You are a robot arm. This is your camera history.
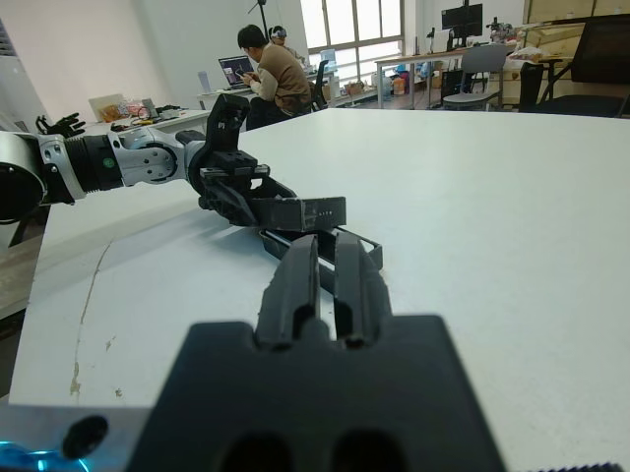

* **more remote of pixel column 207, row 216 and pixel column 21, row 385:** pixel column 207, row 216
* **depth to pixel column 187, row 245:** 314 mm
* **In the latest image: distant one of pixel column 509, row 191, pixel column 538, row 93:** pixel column 538, row 93
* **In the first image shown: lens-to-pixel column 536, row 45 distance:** 2338 mm
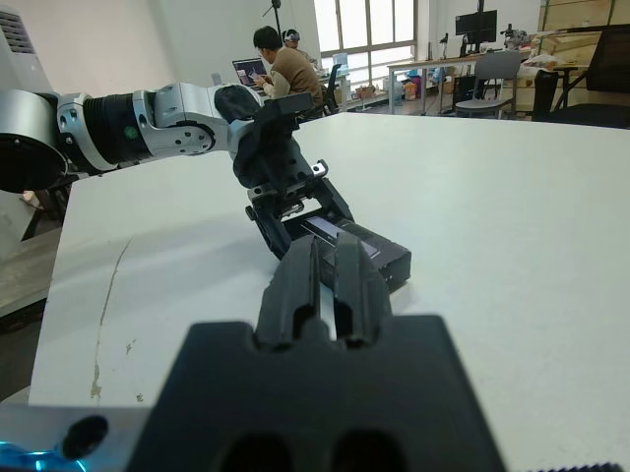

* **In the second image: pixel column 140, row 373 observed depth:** 181 mm
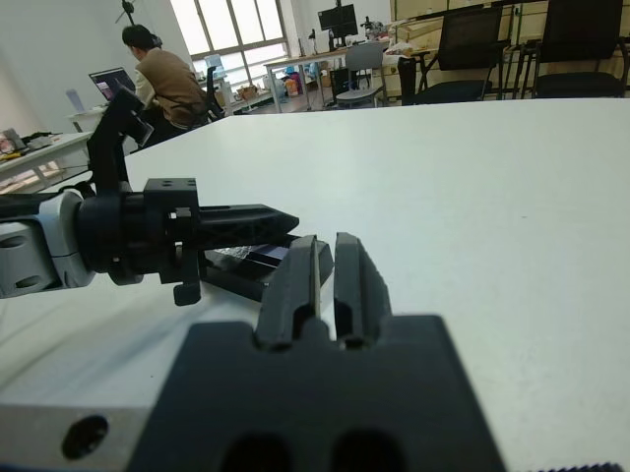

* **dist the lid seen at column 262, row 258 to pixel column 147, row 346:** 104 mm
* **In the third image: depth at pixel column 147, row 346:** 207 mm
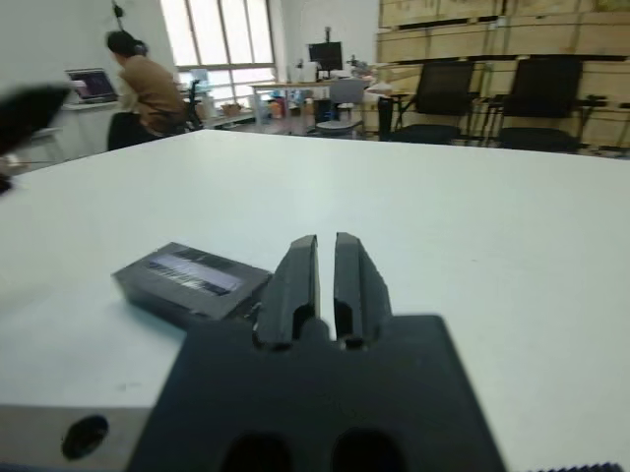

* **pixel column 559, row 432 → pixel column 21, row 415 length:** 273 mm
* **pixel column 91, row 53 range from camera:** 2767 mm
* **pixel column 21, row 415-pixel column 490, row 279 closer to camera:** pixel column 21, row 415
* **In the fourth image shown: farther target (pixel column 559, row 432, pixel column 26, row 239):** pixel column 26, row 239
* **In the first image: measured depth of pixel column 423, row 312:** 190 mm
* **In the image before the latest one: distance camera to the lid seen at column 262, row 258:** 245 mm
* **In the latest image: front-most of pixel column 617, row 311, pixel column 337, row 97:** pixel column 617, row 311
